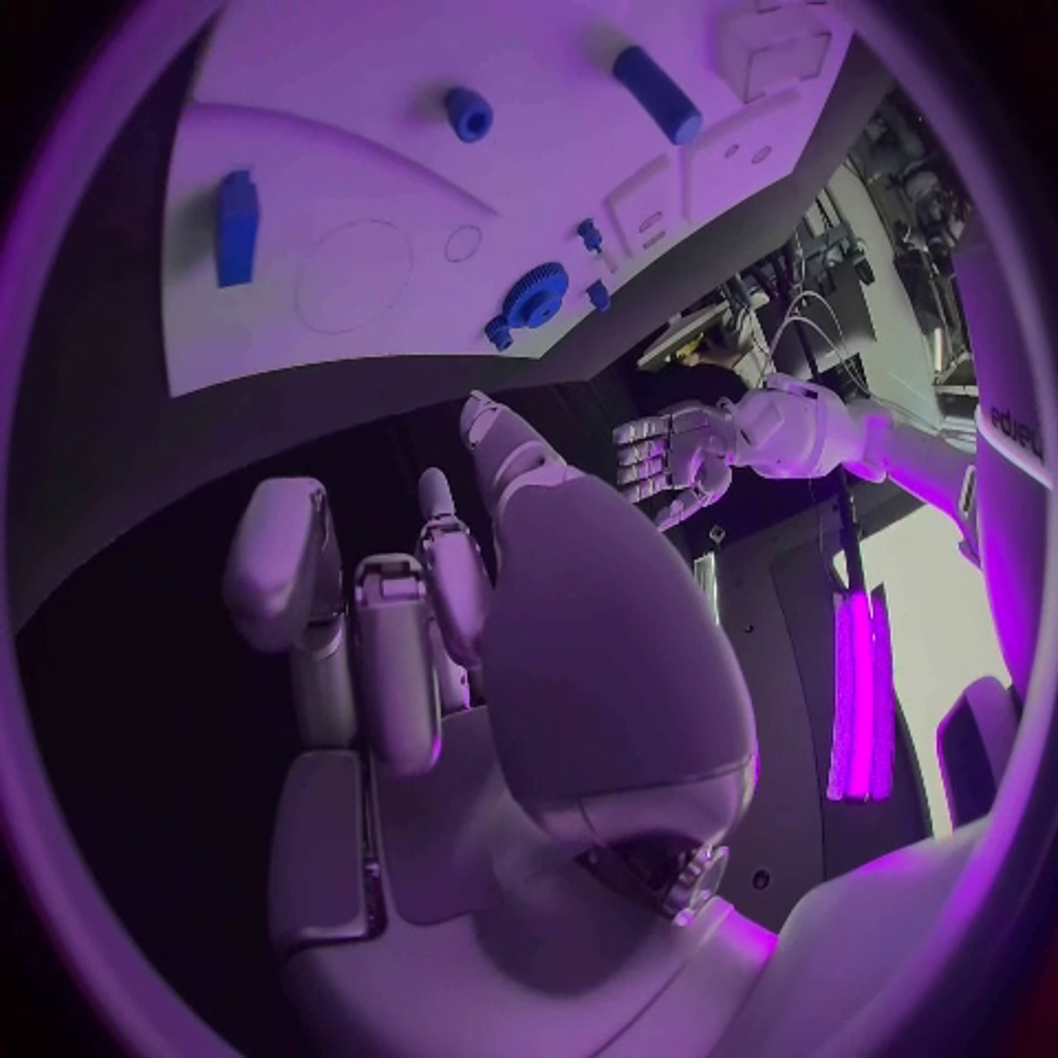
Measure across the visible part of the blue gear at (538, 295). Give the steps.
Actual span ≈ 5.8 cm
Edge pixels: (509, 324), (564, 270)
Span in pixels = √((564 − 509)² + (324 − 270)²) = 77 px
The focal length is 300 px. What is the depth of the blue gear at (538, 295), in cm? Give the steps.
Depth = focal length × actual span ÷ span in pixels = 300 × 5.8 ÷ 77 = 22.6 cm
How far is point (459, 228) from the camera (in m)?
0.124
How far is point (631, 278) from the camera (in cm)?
29.6
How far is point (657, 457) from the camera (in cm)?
30.3
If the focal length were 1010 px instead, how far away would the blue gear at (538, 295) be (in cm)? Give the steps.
Depth = focal length × actual span ÷ span in pixels = 1010 × 5.8 ÷ 77 = 76.1 cm
